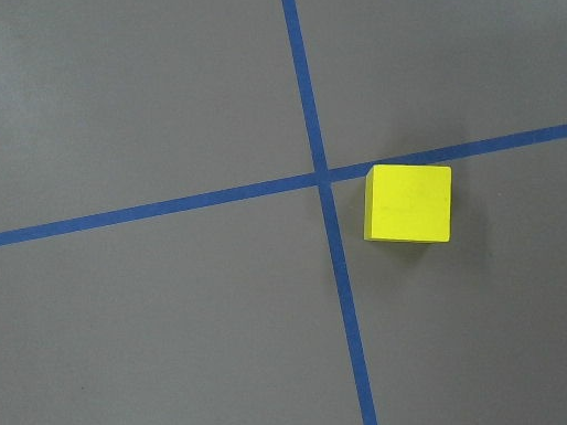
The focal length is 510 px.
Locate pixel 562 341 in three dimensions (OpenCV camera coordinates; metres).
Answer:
(0.204, 0.094, 0.373)

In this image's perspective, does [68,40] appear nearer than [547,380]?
No

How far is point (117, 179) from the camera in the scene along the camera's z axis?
395 millimetres

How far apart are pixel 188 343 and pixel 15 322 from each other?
135 millimetres

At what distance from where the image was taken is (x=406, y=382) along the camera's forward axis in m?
0.376

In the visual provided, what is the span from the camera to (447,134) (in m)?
0.385

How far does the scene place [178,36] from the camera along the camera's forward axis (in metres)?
0.400

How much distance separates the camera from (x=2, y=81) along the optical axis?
40.5 cm

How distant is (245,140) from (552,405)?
0.299 meters

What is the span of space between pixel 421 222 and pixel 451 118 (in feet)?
0.330

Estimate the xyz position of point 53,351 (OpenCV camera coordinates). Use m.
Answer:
(-0.175, 0.106, 0.390)

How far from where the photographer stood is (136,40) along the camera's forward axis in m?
0.402

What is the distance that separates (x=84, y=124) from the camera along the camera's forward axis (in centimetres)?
39.9

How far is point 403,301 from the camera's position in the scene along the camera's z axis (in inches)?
14.94

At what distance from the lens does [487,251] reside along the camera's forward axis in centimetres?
37.9

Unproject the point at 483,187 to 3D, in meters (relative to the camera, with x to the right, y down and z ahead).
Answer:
(0.149, -0.019, 0.382)

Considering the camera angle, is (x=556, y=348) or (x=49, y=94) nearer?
(x=556, y=348)

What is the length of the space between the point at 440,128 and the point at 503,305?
139 mm

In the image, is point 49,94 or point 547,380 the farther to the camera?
point 49,94

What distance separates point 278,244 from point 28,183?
7.90 inches

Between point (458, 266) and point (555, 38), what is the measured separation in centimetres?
18.8
